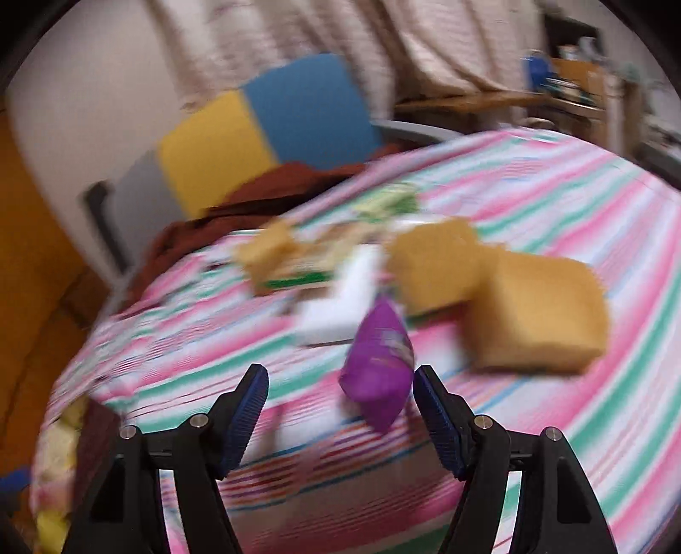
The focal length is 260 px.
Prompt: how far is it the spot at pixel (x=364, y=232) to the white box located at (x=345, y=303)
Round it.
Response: 8 centimeters.

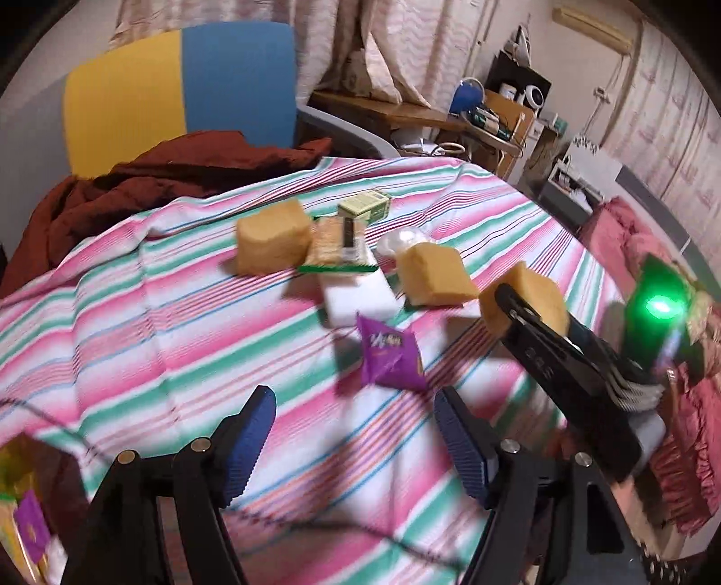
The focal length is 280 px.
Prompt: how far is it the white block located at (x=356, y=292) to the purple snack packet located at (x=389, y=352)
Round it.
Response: 7 centimeters.

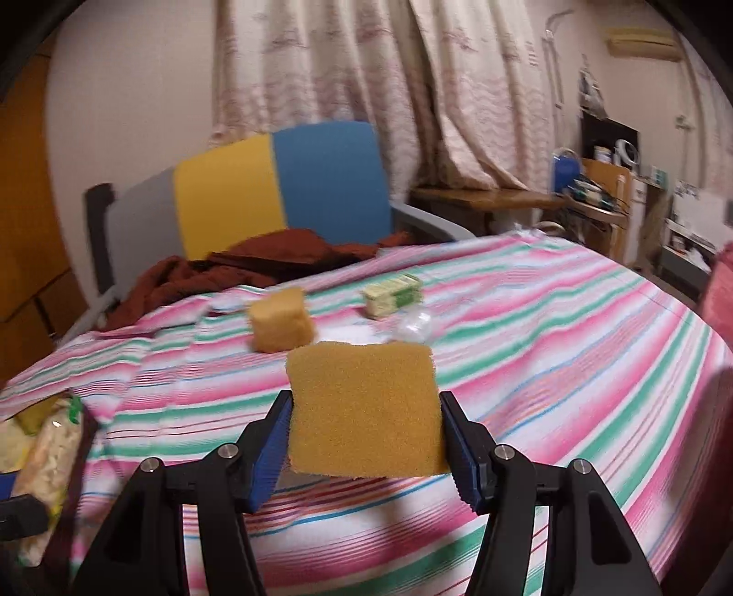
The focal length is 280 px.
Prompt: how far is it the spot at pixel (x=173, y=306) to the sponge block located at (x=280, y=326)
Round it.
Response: 23 centimeters.

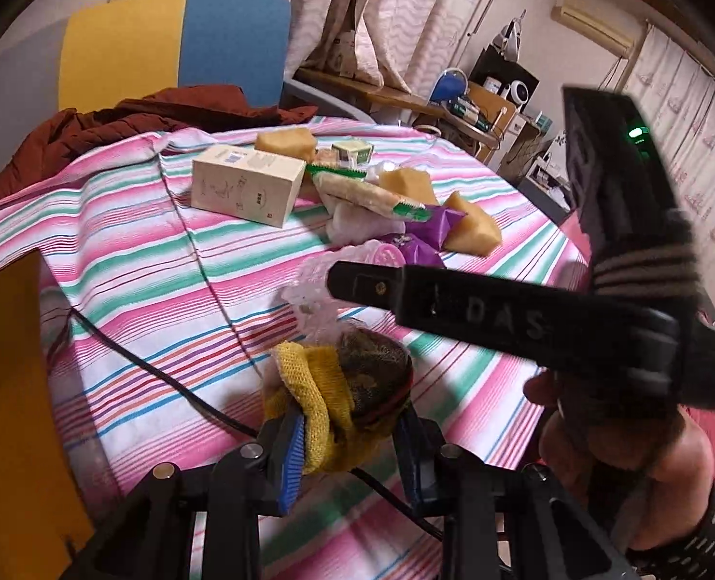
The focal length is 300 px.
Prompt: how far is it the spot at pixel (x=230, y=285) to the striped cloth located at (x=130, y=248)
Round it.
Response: 10 centimeters.

